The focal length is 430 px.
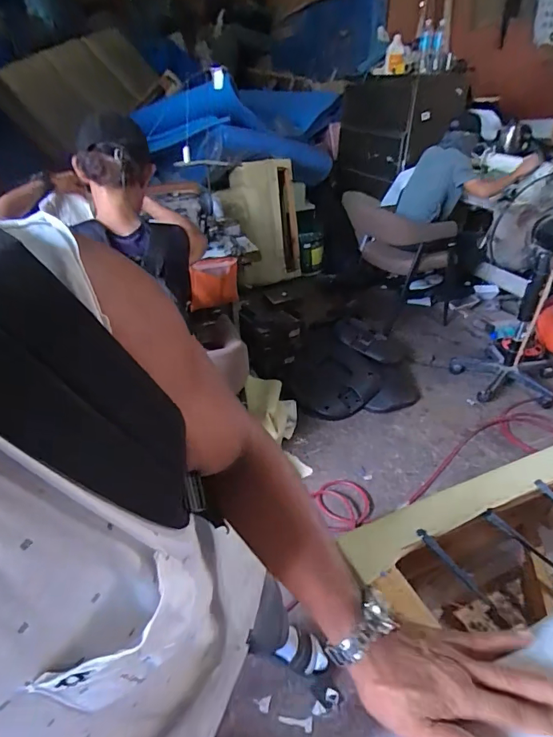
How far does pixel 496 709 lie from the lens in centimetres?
35.2

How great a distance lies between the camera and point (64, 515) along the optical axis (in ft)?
0.58

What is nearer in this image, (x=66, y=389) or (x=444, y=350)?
(x=66, y=389)

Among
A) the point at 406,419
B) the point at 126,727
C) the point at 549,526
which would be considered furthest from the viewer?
the point at 406,419

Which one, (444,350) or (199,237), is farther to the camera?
(444,350)

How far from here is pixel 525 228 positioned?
192.3 centimetres

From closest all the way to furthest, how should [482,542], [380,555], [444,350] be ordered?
[380,555] → [482,542] → [444,350]

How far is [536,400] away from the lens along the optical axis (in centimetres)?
203.9

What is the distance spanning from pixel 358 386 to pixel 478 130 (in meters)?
1.51

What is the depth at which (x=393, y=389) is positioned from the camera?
207.6cm

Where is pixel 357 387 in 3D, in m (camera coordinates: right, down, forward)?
(0.382, 0.094, 2.082)

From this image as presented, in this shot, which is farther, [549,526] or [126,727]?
[549,526]

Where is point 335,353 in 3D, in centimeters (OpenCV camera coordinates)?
(29.0, -7.2, 216.7)

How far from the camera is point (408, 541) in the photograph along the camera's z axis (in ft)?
2.39

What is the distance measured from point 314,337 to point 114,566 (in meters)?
2.02

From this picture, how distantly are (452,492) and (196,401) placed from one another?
2.297ft

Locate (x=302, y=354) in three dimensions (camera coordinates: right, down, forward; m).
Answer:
(0.123, -0.065, 2.122)

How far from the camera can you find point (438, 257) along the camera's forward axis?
7.999 ft

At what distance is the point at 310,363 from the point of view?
2.12 meters

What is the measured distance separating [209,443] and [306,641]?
1.10 metres

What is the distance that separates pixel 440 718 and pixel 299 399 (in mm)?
1729

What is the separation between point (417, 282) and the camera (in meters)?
2.81

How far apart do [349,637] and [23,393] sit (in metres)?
0.35
